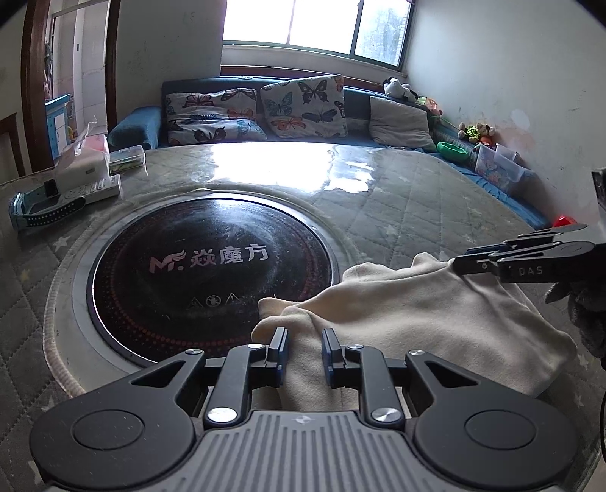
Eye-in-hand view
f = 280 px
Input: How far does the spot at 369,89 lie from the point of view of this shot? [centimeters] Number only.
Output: 228.4
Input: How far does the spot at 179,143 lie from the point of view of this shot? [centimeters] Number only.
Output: 137.7
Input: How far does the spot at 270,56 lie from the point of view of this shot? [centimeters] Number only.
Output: 207.7
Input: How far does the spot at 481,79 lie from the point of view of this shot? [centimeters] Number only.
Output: 172.7
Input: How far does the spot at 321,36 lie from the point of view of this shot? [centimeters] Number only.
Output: 219.0
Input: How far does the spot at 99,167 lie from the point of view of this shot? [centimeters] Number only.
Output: 30.6
